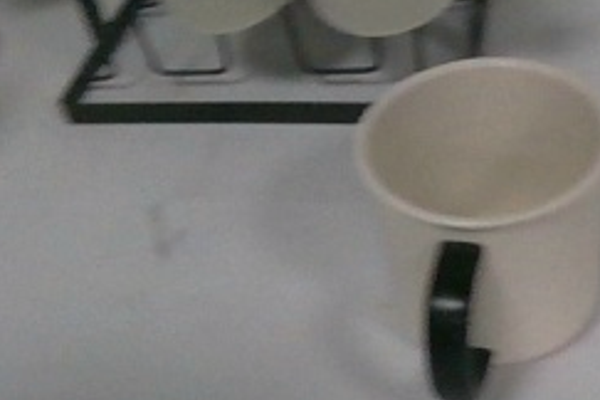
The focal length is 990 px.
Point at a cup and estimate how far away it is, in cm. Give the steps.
Location: (482, 156)
Edge pixels: (462, 62), (538, 356)
Size in the image = sqrt((538 - 462)^2 + (356 - 62)^2) = 304 px
Physical size ≈ 11.9 cm
Depth = focal length * physical size / size in the image = 990 * 11.9 / 304 = 38.8 cm
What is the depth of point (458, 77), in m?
0.39
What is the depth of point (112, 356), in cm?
41.5
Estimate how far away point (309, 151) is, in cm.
49.7
